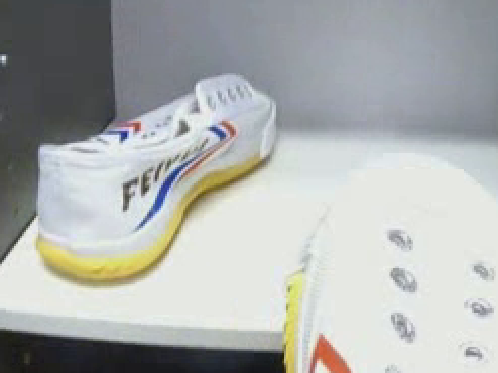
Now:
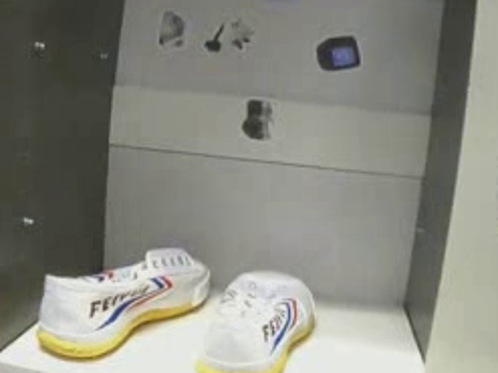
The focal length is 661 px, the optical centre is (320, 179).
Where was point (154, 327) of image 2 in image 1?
[212, 201]
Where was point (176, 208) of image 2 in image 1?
[214, 17]
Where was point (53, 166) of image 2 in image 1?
out of view
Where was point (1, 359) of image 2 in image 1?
out of view
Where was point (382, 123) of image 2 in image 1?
out of view
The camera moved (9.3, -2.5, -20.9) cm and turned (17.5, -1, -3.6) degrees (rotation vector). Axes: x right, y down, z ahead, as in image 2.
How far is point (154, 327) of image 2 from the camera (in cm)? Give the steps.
Same point in image 1: (212, 201)
Lens distortion: too large to triangulate
Depth by eye ≈ 59.2 cm
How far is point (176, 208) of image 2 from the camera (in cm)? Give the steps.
Same point in image 1: (214, 17)
Lens distortion: too large to triangulate
Depth by eye ≈ 74.2 cm
